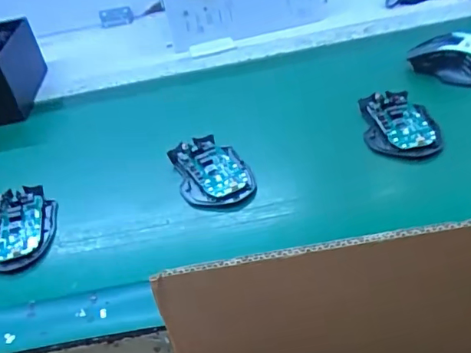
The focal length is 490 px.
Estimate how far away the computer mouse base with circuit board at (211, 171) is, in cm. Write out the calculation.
Opposite edges: (200, 137), (225, 208)
Real span ~ 8.1 cm
Apparent span = sqrt((225 - 200)**2 + (208 - 137)**2) = 75 px
Distance from the camera = focal length * real span / apparent span = 490 * 8.1 / 75 = 52.9 cm
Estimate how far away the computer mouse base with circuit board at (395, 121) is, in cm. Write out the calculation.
Opposite edges: (363, 135), (441, 135)
Real span ~ 8.3 cm
Apparent span = 441 - 363 = 78 px
Distance from the camera = focal length * real span / apparent span = 490 * 8.3 / 78 = 52.1 cm
